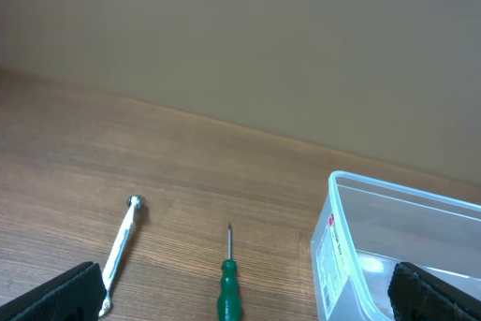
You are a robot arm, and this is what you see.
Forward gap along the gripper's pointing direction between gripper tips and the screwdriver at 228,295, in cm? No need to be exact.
12 cm
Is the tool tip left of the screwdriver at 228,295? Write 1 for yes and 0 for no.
0
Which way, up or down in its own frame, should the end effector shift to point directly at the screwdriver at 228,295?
down
